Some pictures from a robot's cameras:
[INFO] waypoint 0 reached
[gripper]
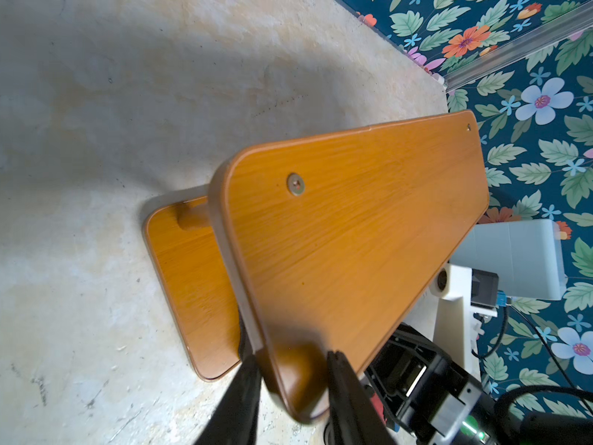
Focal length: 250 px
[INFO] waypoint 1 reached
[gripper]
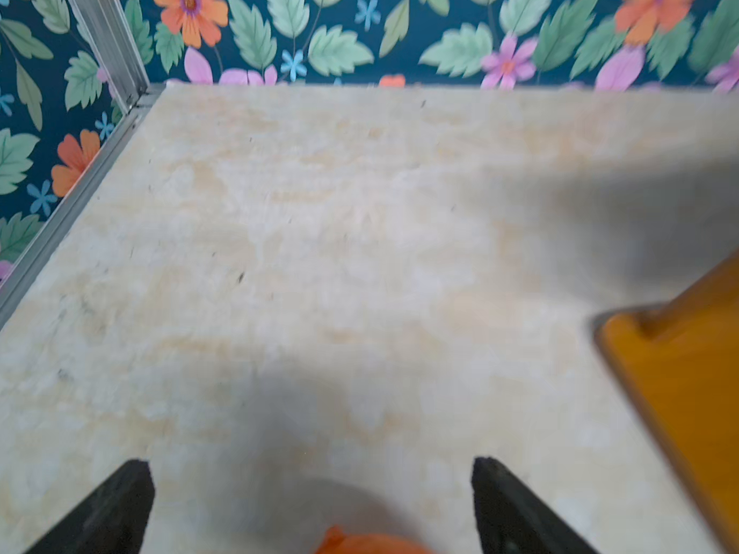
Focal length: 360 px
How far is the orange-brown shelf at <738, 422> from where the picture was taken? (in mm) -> 230
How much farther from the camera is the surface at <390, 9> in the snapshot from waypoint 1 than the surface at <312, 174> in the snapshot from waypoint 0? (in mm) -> 295
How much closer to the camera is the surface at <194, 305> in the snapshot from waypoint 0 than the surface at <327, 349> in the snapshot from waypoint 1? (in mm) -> 47
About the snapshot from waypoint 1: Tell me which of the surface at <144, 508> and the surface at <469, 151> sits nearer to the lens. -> surface at <144, 508>
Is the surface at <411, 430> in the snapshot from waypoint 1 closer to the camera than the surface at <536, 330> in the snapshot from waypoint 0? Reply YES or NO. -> YES
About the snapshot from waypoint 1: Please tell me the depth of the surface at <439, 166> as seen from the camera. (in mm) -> 366
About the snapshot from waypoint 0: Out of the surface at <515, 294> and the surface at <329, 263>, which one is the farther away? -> surface at <515, 294>
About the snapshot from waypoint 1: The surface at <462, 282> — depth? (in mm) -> 285
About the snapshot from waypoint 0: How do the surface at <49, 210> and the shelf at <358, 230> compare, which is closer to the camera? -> shelf at <358, 230>
